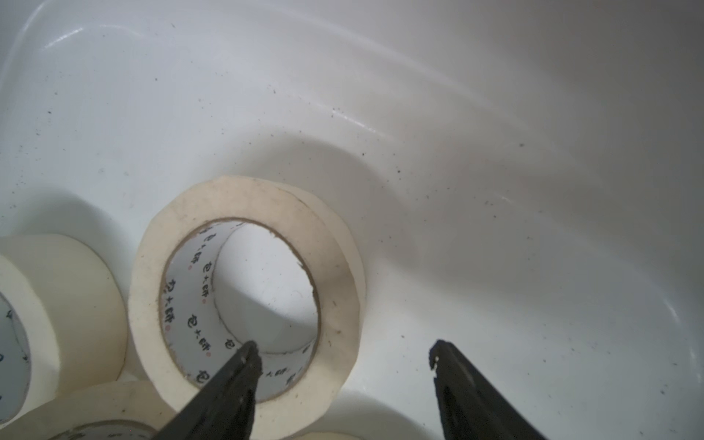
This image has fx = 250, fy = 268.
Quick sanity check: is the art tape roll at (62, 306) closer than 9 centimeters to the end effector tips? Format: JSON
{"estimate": false}
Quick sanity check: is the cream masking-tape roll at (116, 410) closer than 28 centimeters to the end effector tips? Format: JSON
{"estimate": true}
